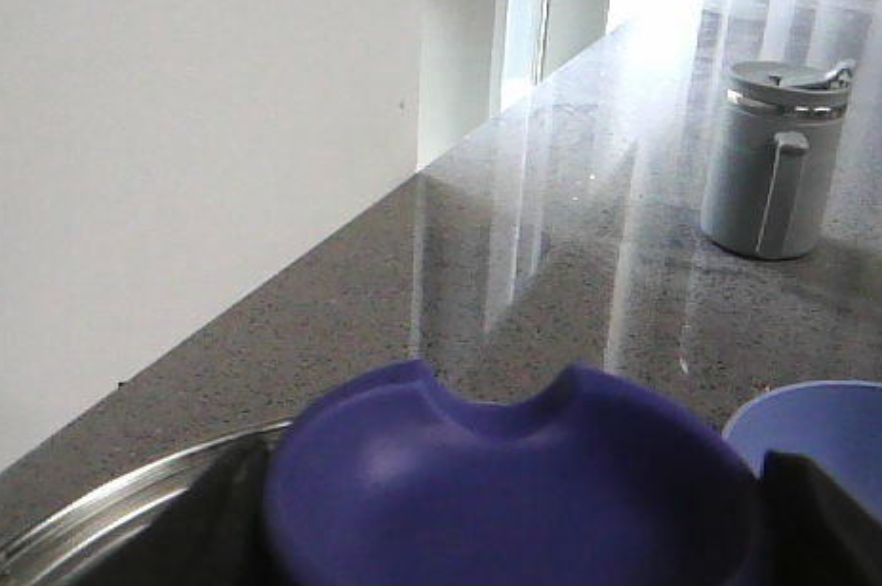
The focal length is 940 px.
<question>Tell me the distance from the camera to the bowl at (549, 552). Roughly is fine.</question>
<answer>4 in</answer>
